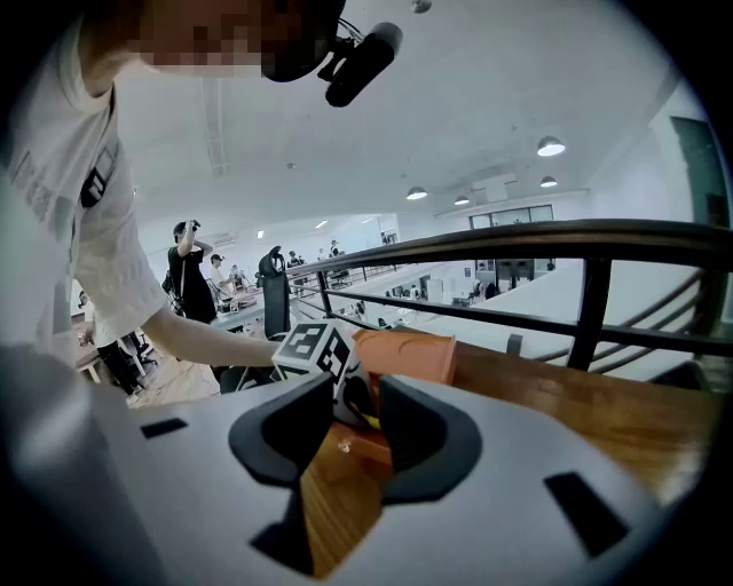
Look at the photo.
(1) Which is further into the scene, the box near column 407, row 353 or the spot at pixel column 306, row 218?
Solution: The spot at pixel column 306, row 218
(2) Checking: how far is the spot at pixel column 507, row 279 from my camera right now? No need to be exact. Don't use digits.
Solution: Five hundred fourteen centimetres
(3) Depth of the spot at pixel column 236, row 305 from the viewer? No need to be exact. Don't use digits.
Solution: One hundred thirty centimetres
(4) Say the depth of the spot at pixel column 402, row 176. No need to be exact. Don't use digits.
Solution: Four hundred two centimetres
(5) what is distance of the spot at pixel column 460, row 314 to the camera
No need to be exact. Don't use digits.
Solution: Forty-seven centimetres
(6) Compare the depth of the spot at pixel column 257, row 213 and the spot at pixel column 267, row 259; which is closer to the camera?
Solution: The spot at pixel column 267, row 259
